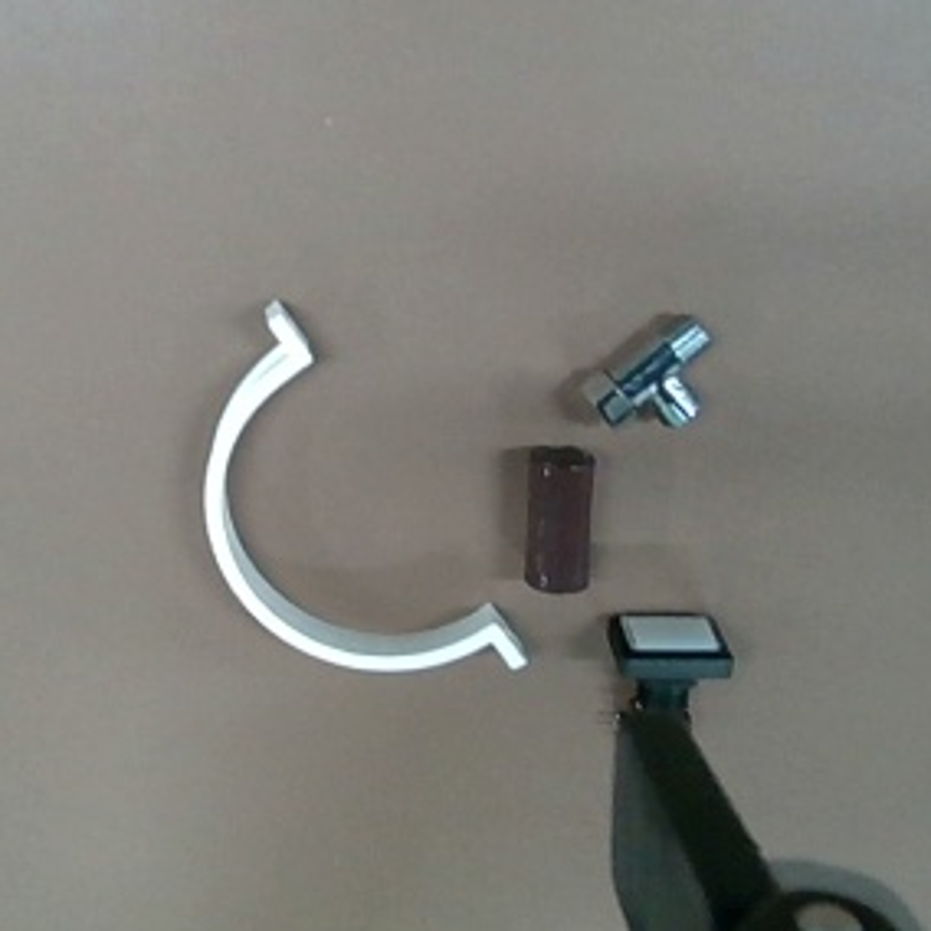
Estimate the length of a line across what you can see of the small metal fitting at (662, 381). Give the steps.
Actual size ≈ 5.4 cm
Endpoints: (607, 424), (705, 348)
Size in the image = √((705 − 607)² + (424 − 348)²) = 124 px
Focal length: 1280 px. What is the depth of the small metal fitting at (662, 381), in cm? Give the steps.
Depth = focal length × actual size / size in the image = 1280 × 5.4 / 124 = 55.7 cm
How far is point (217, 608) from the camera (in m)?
0.595
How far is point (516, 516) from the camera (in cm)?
58.6
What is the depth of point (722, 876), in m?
0.116
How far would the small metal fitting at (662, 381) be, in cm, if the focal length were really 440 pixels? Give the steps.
Depth = focal length × actual size / size in the image = 440 × 5.4 / 124 = 19.2 cm
